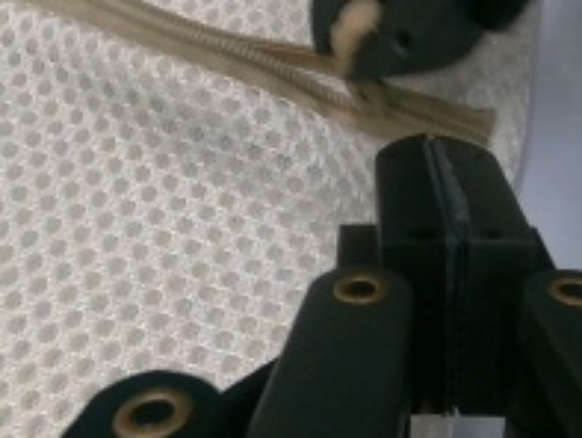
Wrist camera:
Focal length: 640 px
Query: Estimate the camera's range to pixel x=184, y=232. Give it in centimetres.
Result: 10.9 centimetres.
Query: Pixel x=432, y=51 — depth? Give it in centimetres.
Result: 9.2 centimetres.
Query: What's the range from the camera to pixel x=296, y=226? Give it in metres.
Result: 0.107 metres.
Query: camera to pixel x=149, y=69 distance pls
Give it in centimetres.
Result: 11.8 centimetres.
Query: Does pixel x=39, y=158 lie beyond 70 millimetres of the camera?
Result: Yes.
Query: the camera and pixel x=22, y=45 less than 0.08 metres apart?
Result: No.
